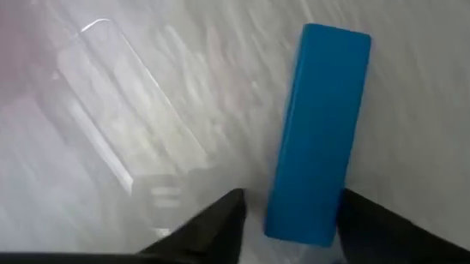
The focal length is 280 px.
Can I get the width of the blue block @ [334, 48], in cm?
around 2.4 cm

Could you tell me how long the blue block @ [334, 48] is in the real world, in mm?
around 73 mm

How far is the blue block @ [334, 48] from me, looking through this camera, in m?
around 0.093 m

